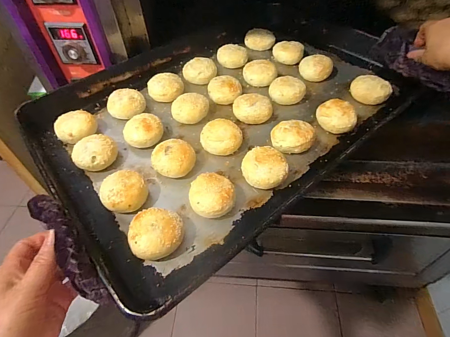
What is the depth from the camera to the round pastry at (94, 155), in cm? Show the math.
Edge pixels: (71, 152), (118, 152)
Real span parallel to the image plane ≈ 6.8 cm
Apparent span = 118 - 71 = 47 px
Focal length ≈ 280 px
Depth = focal length × real span / apparent span = 280 × 6.8 / 47 = 40.5 cm
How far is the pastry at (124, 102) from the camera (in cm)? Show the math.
Edge pixels: (106, 104), (146, 104)
Real span parallel to the image plane ≈ 6.7 cm
Apparent span = 146 - 106 = 40 px
Depth = focal length × real span / apparent span = 280 × 6.7 / 40 = 46.9 cm
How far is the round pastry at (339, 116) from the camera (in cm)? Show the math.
Edge pixels: (315, 116), (357, 116)
Real span parallel to the image plane ≈ 6.6 cm
Apparent span = 357 - 315 = 42 px
Depth = focal length × real span / apparent span = 280 × 6.6 / 42 = 44.0 cm
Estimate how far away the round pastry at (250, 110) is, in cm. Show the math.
Edge pixels: (232, 109), (273, 109)
Real span parallel to the image plane ≈ 6.8 cm
Apparent span = 273 - 232 = 41 px
Depth = focal length × real span / apparent span = 280 × 6.8 / 41 = 46.4 cm
